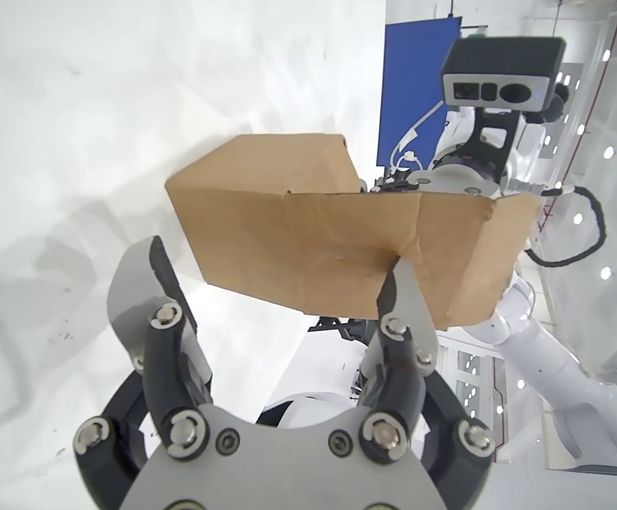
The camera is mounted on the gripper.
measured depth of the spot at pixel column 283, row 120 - 25 centimeters
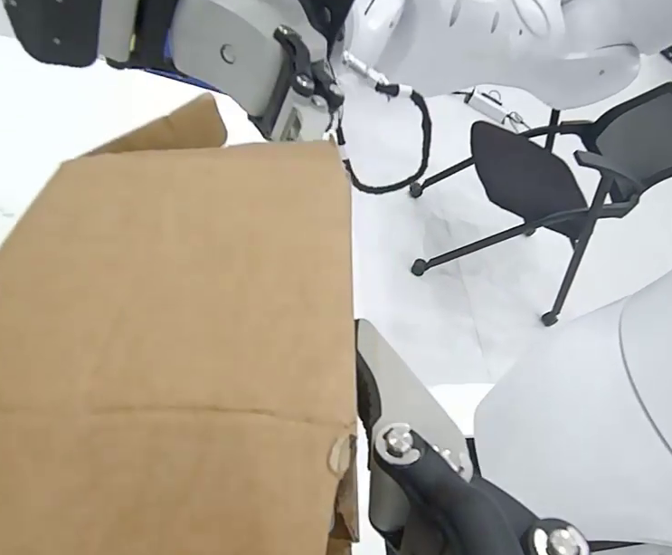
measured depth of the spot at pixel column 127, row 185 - 9 centimeters
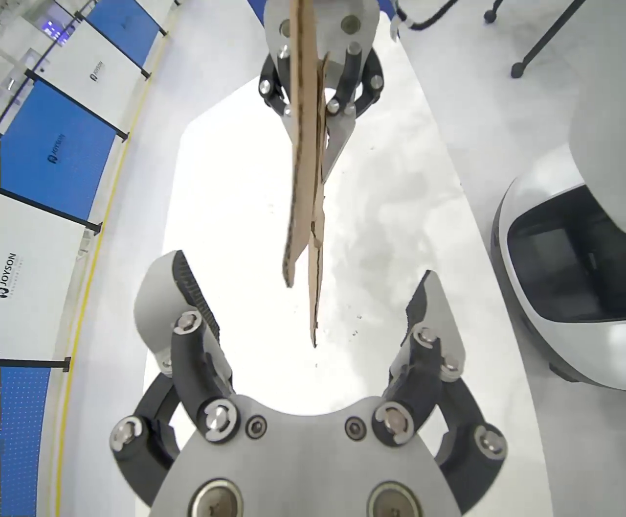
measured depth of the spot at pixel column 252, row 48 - 214 centimeters
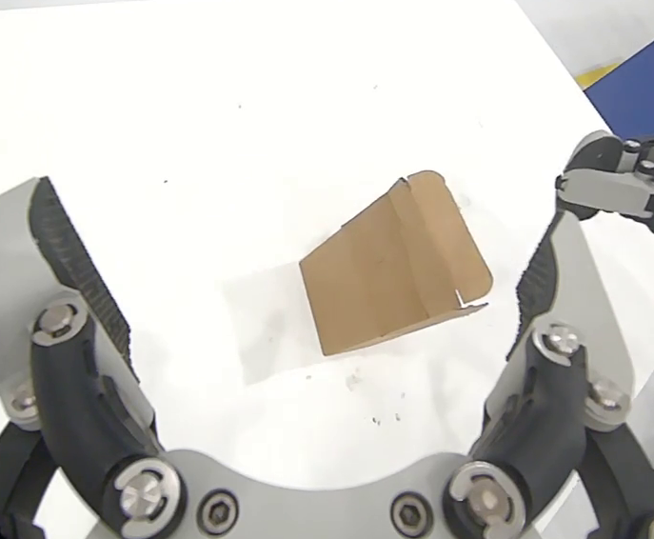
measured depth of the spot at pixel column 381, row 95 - 51 centimeters
